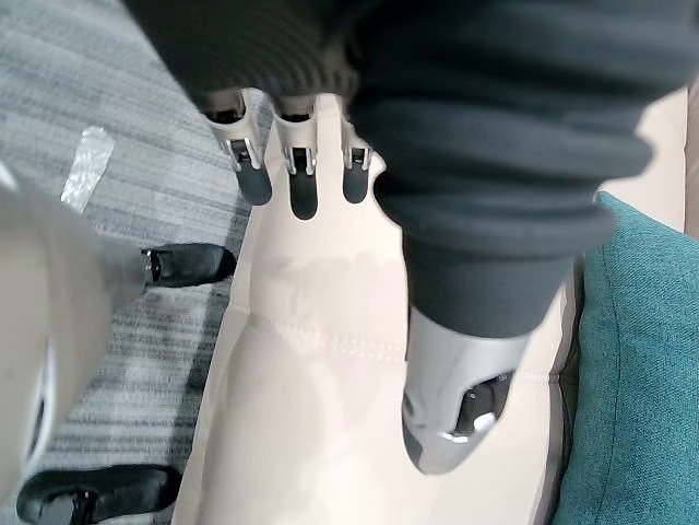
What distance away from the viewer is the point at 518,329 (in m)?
0.06

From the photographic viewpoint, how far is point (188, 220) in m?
0.59

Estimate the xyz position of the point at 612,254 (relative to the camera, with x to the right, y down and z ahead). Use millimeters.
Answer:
(229, -16, 296)

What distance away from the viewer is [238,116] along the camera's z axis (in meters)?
0.12

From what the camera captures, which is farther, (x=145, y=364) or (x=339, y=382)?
(x=145, y=364)

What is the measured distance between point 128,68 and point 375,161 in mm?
642

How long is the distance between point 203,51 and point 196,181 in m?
0.61

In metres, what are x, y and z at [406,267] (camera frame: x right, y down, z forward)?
(0.010, -0.001, 0.066)

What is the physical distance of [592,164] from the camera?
0.05 meters

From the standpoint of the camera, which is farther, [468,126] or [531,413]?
[531,413]

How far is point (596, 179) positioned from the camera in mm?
50

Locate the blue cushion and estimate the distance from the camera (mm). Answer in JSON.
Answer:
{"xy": [644, 361], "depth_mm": 258}

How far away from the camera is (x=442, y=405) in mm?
72

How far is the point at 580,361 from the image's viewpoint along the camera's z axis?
30.7 centimetres

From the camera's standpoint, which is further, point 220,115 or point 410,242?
point 220,115

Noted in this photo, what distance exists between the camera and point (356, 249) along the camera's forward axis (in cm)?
24.0

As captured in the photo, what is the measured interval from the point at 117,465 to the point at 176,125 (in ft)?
1.89
